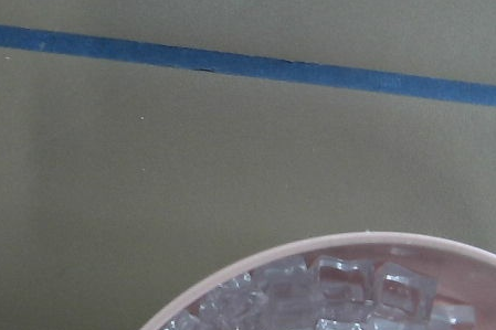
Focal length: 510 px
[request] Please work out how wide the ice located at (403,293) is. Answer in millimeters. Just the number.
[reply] 23
